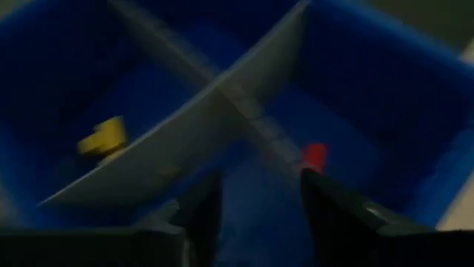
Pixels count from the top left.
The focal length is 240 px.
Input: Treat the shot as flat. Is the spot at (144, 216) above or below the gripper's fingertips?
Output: The spot at (144, 216) appears below the gripper's fingertips in the shot.
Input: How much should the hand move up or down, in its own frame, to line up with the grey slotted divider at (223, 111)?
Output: Move 34 mm down.
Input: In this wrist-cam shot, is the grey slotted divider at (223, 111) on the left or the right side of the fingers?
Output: From what I can see, left.
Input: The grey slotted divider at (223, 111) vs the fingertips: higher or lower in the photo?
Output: In the photo, the grey slotted divider at (223, 111) appears higher than the fingertips.
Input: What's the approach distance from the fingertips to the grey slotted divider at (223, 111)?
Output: Roughly 236 mm.
